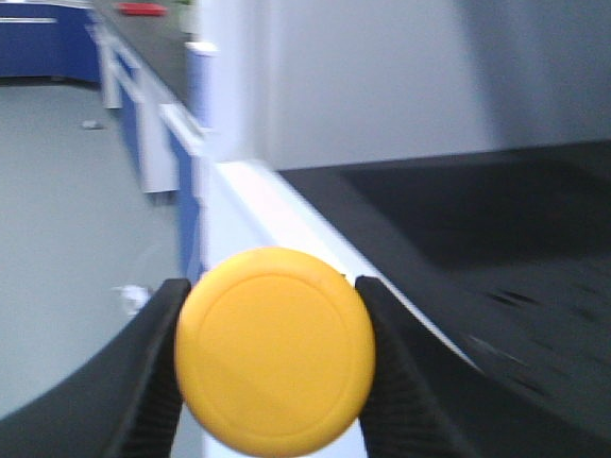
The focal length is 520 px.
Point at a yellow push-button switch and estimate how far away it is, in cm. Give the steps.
Pixel: (274, 350)
Edges: (175, 352), (375, 352)
Size in the image = 375 - 175 = 200 px
Real size: about 3.8 cm
Depth = focal length * real size / size in the image = 520 * 3.8 / 200 = 9.9 cm
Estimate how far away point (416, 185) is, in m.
0.789
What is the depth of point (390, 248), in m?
0.616
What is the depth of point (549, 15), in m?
0.885
